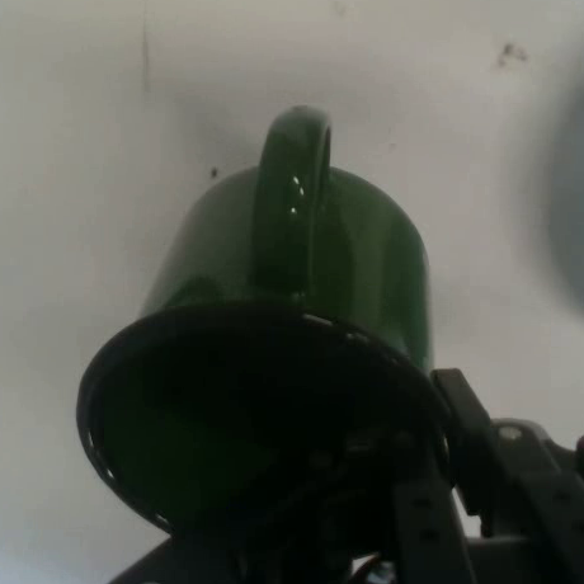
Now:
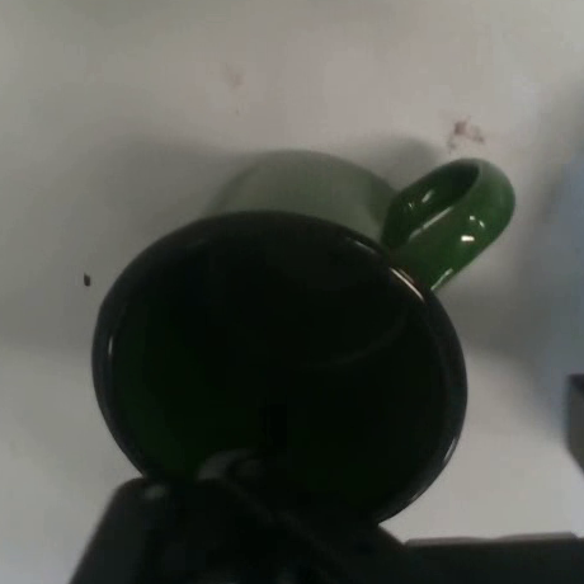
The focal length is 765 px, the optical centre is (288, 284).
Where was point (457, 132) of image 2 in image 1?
[506, 52]
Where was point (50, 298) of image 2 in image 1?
[185, 184]
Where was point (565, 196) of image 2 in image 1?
out of view
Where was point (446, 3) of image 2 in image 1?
out of view
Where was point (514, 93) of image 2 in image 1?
[551, 21]
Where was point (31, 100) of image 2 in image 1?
[191, 24]
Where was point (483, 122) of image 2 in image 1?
[526, 44]
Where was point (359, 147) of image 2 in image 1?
[431, 63]
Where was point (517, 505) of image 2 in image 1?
[544, 380]
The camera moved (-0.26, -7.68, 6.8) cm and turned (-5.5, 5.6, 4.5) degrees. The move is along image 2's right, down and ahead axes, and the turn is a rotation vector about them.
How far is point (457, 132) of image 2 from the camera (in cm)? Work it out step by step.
In image 1: (506, 52)
Lens distortion: small
Corrected for the turn = (506, 52) rotated by (5.5, -5.6, -4.5) degrees = (411, -39)
Shift in y = -39 − 132 = -171 px
Pixels from centre = -39 − 284 = -323 px
Depth = (focal length × move down − pixels from centre × move ahead) ÷ shift = (765 × (-7.68) − (-323) × 6.8) ÷ (-171) = (-5875.2 − (-2196.4)) ÷ (-171) = -3678.8 ÷ (-171) = 21.5 cm
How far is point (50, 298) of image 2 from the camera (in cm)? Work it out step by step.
In image 1: (185, 184)
Lens distortion: small
Corrected for the turn = (185, 184) rotated by (5.5, -5.6, -4.5) degrees = (94, 117)
Shift in y = 117 − 298 = -181 px
Pixels from centre = 117 − 284 = -167 px
Depth = (focal length × move down − pixels from centre × move ahead) ÷ shift = (765 × (-7.68) − (-167) × 6.8) ÷ (-181) = (-5875.2 − (-1135.6)) ÷ (-181) = -4739.6 ÷ (-181) = 26.2 cm
